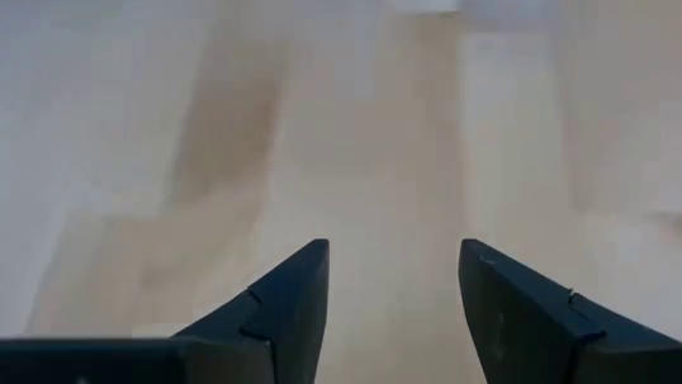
> Distance from camera: which is greater, the spot at <426, 284> or the spot at <500, 354>?
The spot at <426, 284> sits farther back.
> The spot at <426, 284> to the spot at <288, 237>, how far?
Around 63 mm.
> When you look at this picture and think about how far things are from the camera, which would you say is nearer, the spot at <394, 69> or the spot at <624, 184>?
It looks like the spot at <624, 184> is nearer.
> Find the depth of the spot at <625, 147>.
About 182 mm.
> Say whether the spot at <288, 237> is located less than 400 mm from the camera that shot this. Answer yes or no.
yes
